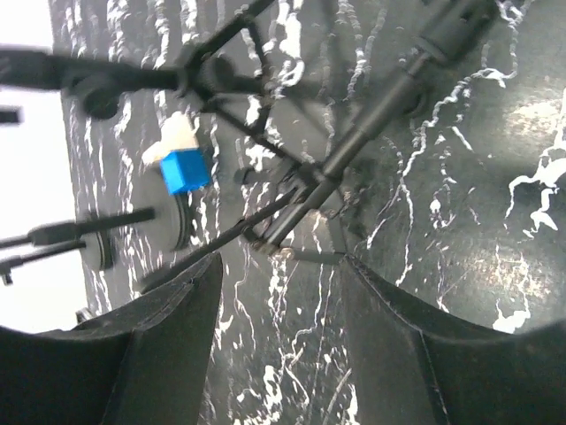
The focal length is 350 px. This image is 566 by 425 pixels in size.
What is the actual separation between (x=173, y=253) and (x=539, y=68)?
0.41 meters

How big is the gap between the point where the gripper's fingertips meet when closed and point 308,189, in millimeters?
82

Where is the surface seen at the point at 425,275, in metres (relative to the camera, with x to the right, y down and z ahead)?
(0.098, 0.041, 0.238)

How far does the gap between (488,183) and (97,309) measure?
755 mm

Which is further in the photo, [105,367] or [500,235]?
[500,235]

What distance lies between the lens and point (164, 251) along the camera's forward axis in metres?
0.47

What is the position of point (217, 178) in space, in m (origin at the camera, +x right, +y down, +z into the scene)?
(-0.070, -0.040, 0.366)

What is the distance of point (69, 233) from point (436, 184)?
34.6 centimetres

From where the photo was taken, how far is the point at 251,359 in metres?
0.39

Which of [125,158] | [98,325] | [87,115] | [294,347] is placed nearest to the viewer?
[98,325]

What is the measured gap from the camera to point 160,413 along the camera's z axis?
0.08m

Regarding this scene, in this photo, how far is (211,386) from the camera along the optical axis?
46.7 cm

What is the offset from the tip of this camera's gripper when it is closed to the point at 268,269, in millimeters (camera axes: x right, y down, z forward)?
(-13, 33, 194)

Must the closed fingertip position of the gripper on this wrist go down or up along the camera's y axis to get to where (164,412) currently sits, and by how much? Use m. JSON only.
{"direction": "down", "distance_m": 0.026}

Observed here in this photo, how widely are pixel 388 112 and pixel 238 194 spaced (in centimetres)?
18.6

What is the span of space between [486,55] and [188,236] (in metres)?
0.35

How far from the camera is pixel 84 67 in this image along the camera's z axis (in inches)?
6.63

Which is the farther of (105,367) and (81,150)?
(81,150)

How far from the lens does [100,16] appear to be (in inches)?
18.09

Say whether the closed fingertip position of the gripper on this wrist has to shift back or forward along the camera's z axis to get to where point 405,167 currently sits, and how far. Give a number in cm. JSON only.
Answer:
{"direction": "forward", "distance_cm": 8.3}

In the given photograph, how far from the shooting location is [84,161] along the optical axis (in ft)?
1.97

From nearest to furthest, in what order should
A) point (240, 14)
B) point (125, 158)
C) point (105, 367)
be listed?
point (105, 367)
point (240, 14)
point (125, 158)

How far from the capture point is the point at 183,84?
21.2 cm

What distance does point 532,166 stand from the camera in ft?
0.61

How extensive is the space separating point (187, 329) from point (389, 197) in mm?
184

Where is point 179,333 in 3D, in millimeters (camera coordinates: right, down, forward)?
(-27, 31, 91)

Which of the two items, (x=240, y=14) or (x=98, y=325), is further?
(x=240, y=14)
